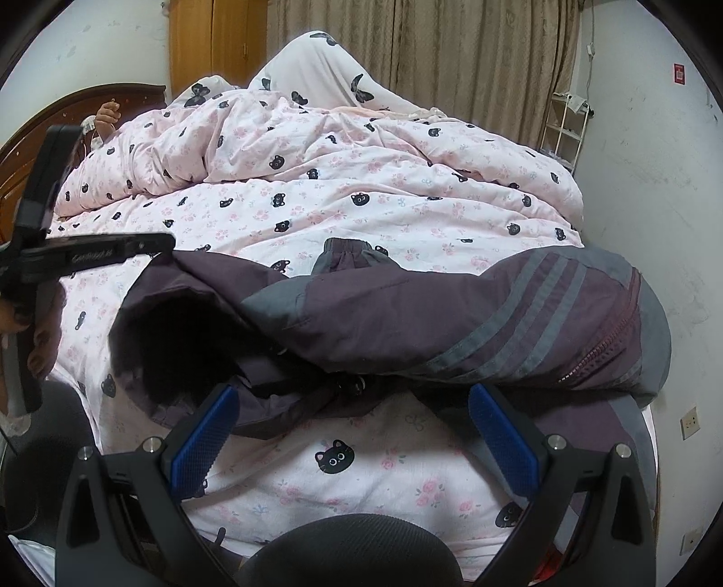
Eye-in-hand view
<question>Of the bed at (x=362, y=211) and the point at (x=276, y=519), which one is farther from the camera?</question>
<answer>The bed at (x=362, y=211).</answer>
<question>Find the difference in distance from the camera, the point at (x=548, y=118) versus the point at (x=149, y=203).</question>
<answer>~697 mm.</answer>
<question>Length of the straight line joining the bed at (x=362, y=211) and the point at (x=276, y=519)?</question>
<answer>~455 mm.</answer>
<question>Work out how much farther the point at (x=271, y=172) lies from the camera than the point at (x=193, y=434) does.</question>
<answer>~469 mm.</answer>
